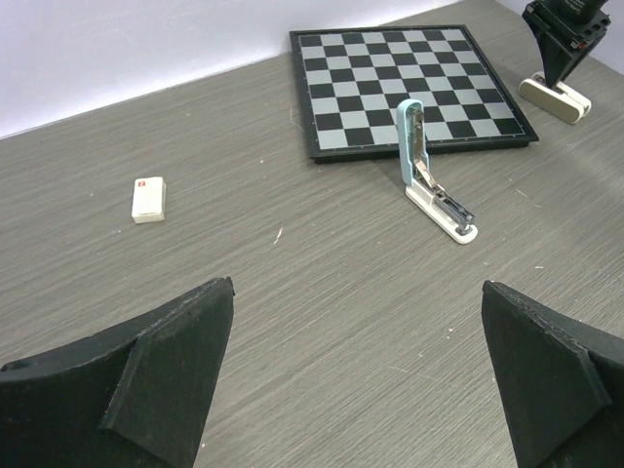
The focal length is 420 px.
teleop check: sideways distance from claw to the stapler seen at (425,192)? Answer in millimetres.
right: 75 millimetres
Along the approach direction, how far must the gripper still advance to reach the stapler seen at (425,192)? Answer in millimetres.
277 millimetres
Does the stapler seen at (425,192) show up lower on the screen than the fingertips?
no
